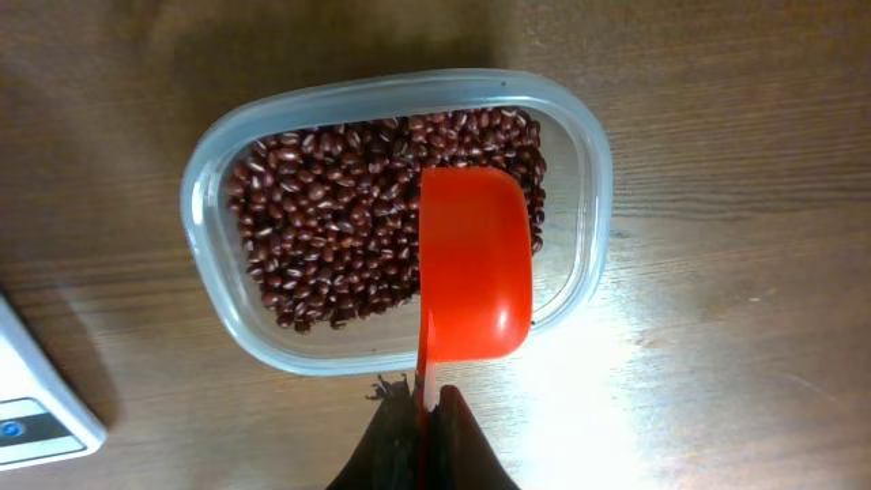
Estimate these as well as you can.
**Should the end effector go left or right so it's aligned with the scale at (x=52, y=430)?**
left

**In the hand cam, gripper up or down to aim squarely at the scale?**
down

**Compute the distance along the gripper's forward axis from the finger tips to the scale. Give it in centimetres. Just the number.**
12.1

